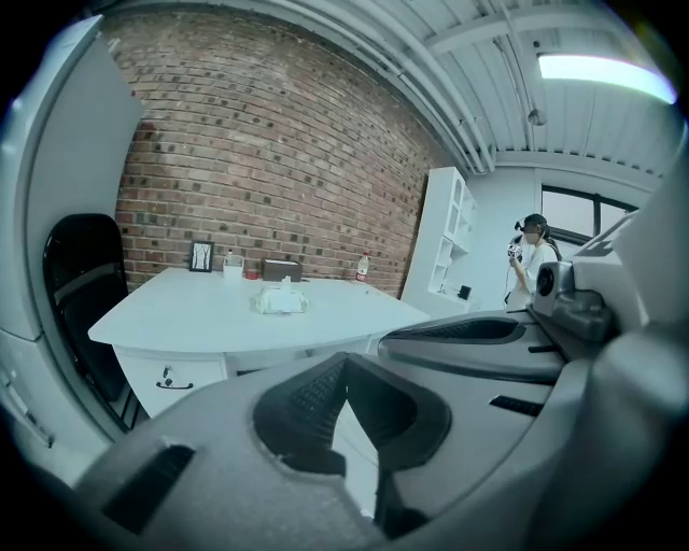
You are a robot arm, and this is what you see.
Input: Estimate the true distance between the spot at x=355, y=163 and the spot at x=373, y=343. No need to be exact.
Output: 1.1 m
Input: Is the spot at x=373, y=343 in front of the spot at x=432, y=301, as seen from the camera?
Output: yes
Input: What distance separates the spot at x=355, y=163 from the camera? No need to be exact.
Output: 1.0 m
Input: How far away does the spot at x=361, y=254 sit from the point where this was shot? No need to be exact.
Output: 1.2 m
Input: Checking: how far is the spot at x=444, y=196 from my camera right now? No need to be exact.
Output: 1.2 m
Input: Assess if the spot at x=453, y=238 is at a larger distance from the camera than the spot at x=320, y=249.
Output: yes
